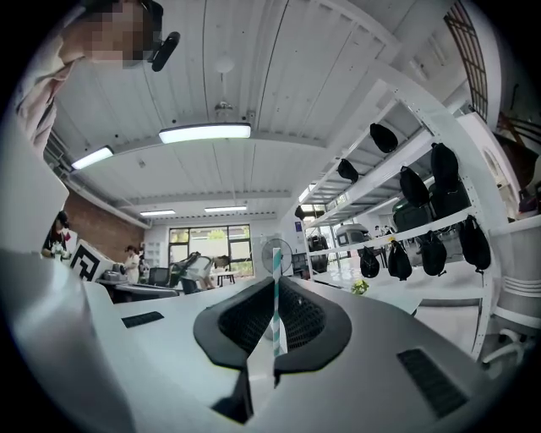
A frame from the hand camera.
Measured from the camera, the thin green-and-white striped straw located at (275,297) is 10 cm away.
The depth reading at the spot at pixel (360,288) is 63 cm.
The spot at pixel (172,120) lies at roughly 128 cm from the camera.
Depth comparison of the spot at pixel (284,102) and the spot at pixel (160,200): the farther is the spot at pixel (160,200).
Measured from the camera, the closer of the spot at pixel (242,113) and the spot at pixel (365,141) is the spot at pixel (365,141).
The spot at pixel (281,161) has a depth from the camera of 256 cm.
